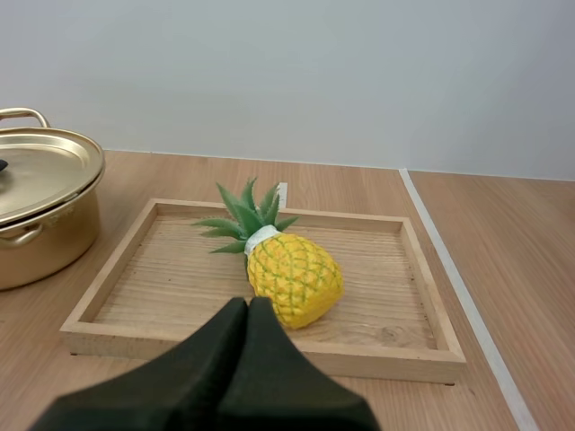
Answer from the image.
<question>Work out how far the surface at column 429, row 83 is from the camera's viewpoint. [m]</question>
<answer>0.418</answer>
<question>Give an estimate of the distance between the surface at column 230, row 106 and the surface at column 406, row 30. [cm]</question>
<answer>22.4</answer>
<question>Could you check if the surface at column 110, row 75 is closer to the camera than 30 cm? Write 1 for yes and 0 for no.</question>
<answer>0</answer>
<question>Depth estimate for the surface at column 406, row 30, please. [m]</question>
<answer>0.385</answer>
